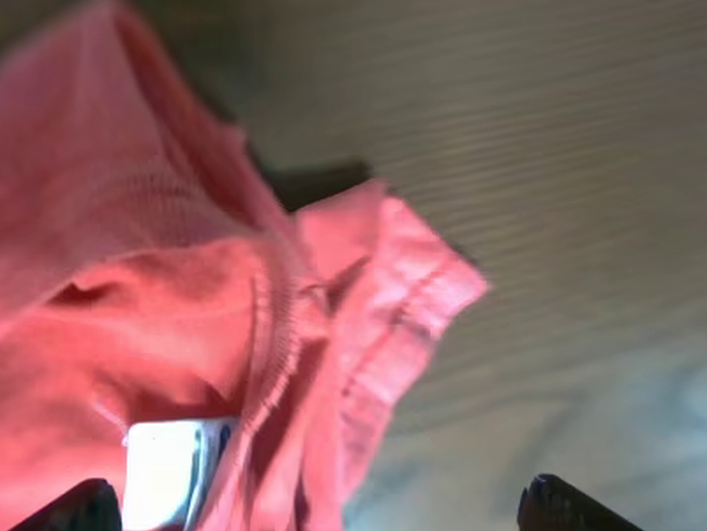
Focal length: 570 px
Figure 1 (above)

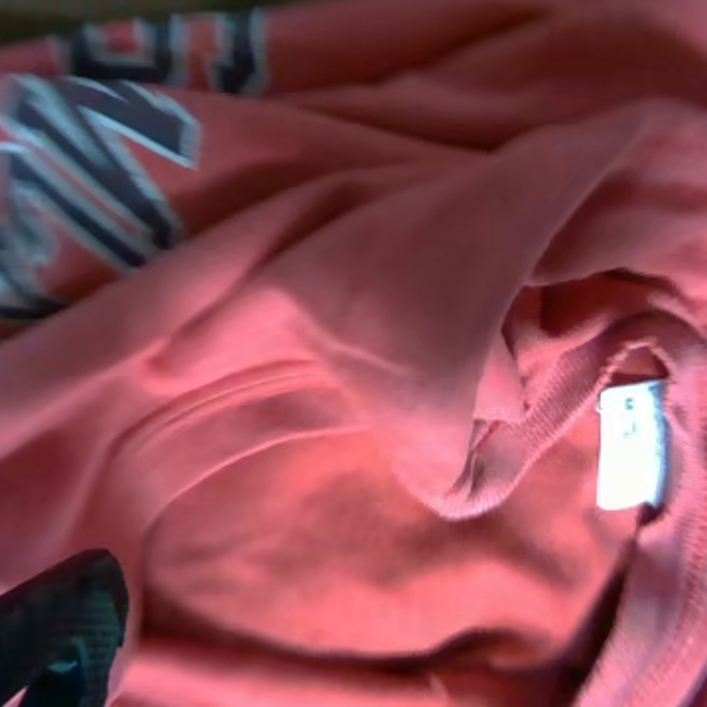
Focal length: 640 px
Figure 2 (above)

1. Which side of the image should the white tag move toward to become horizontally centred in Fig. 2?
left
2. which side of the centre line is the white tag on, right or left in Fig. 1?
left
